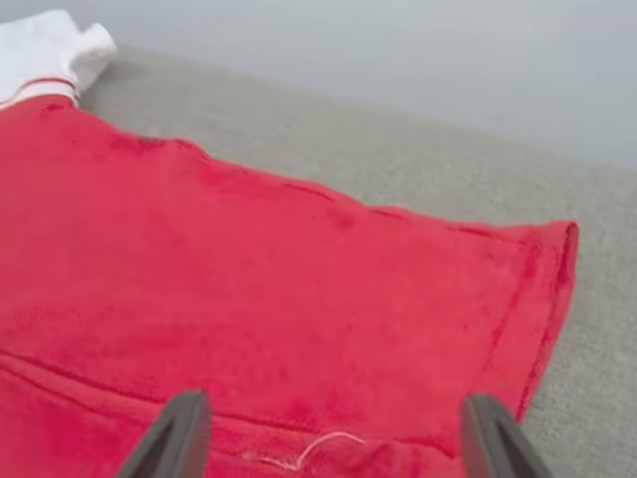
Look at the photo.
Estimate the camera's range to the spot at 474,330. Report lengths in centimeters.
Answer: 24.3 cm
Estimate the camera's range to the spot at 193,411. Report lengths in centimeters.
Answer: 9.7 cm
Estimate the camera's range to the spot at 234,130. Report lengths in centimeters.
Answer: 35.5 cm
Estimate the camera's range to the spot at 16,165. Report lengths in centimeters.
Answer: 33.1 cm
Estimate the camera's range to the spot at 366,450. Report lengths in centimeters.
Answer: 20.8 cm
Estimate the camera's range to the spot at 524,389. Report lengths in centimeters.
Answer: 22.6 cm
